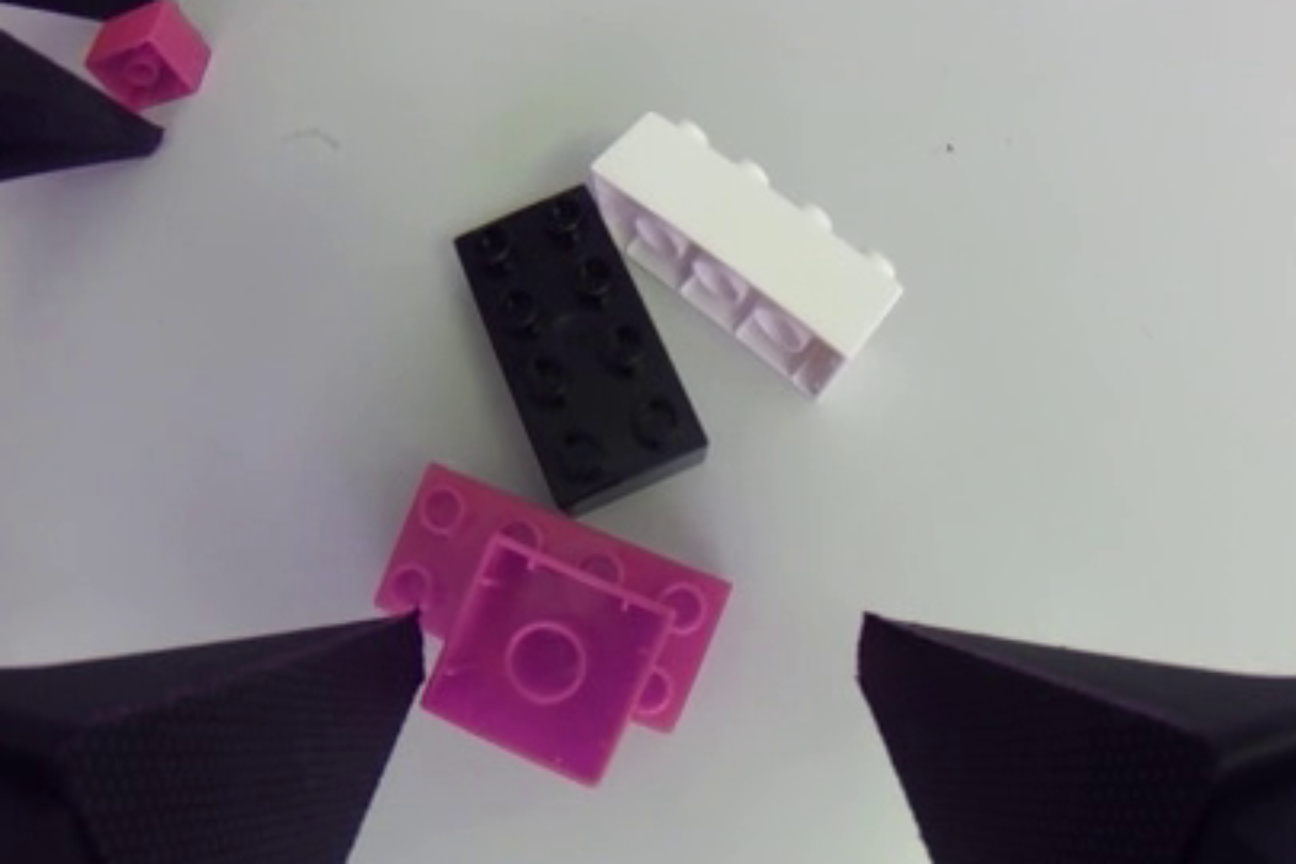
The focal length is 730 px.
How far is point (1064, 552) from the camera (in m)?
0.15
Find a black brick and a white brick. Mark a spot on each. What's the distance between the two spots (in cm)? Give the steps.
Black brick: pixel (584, 347), depth ≈ 14.2 cm
White brick: pixel (744, 248), depth ≈ 13.3 cm
Gap across the image ≈ 3.5 cm
Depth gap = 14.2 − 13.3 = 0.9 cm
Distance = √(gap across the image² + depth gap²) = √(3.5² + 0.9²) = 3.6 cm
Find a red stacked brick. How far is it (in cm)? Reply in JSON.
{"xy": [552, 619], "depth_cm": 11.2}
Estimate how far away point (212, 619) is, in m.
0.15
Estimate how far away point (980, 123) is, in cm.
17.2
